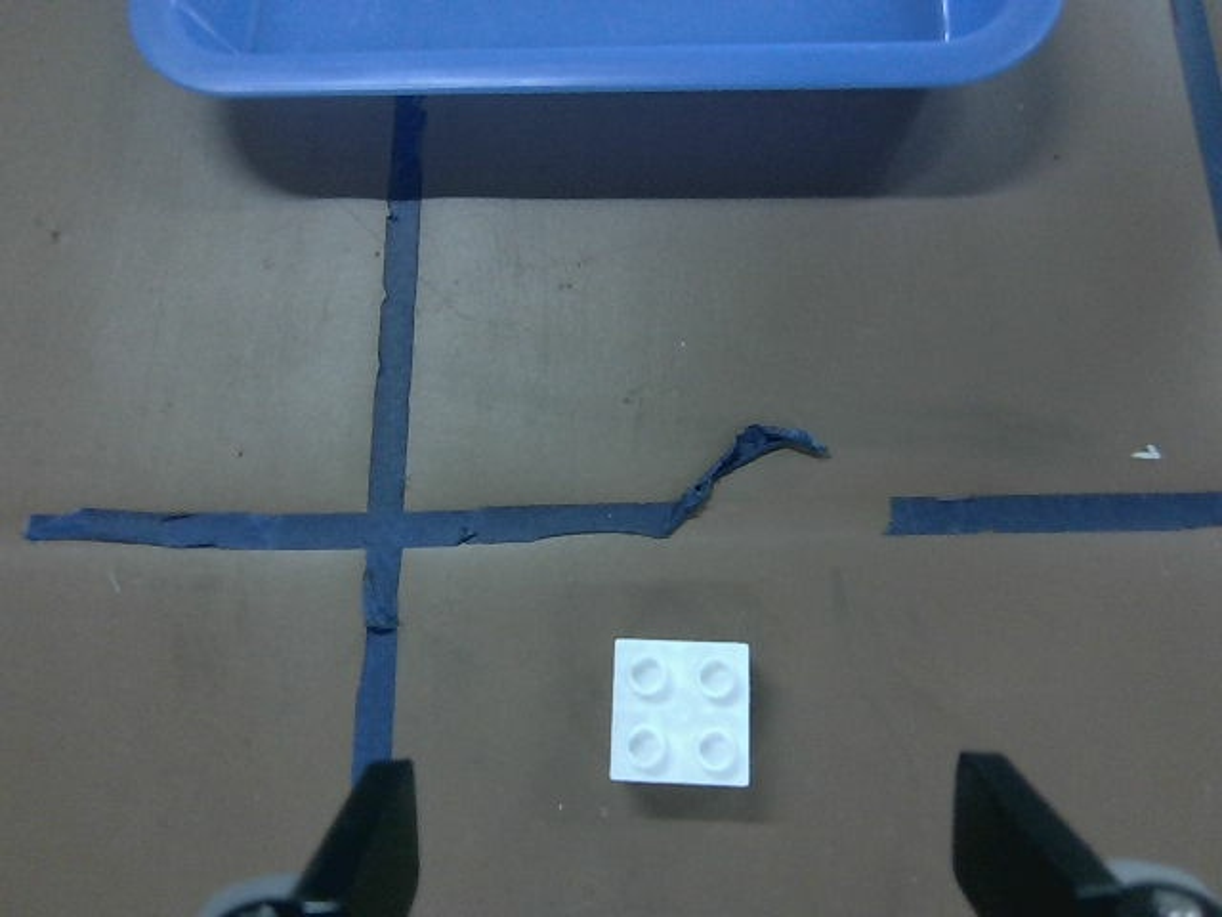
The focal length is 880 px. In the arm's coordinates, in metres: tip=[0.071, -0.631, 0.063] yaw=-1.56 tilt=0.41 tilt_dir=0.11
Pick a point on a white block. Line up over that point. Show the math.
White block: at (680, 696)
Where the gripper would land: (679, 775)
Error right in the picture ≈ 0.000 m
Error up in the picture ≈ 0.018 m
Picture right, in the arm's axes = (cos(yaw), sin(yaw)) = (cos(-1.56), sin(-1.56)) = (0.011, -1.000)
Picture up, in the arm's axes = (-sin(yaw), cos(yaw)) = (1.000, 0.011)
Move = error right · picture right + error up · picture up = 0.000 · (0.011, -1.000) + 0.018 · (1.000, 0.011) = (0.018, 0.000) m
Target = tip + move = (0.071, -0.631) + (0.018, 0.000) = (0.089, -0.631) m
Distance to move = √(0.018² + 0.000²) = 0.018 m
Lined up to begin with (within 0.02 m)? 0.018 < 0.02, so yes
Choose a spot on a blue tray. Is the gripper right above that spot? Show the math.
Blue tray: at (214, 46)
Where the gripper would land: (679, 775)
Error right in the picture ≈ -0.132 m
Error up in the picture ≈ 0.208 m
Picture right, in the arm's axes = (cos(yaw), sin(yaw)) = (cos(-1.56), sin(-1.56)) = (0.011, -1.000)
Picture up, in the arm's axes = (-sin(yaw), cos(yaw)) = (1.000, 0.011)
Move = error right · picture right + error up · picture up = -0.132 · (0.011, -1.000) + 0.208 · (1.000, 0.011) = (0.207, 0.134) m
Target = tip + move = (0.071, -0.631) + (0.207, 0.134) = (0.278, -0.497) m
Distance to move = √(0.207² + 0.134²) = 0.247 m
Lined up (within 0.02 m)? 0.247 ≥ 0.02, so no
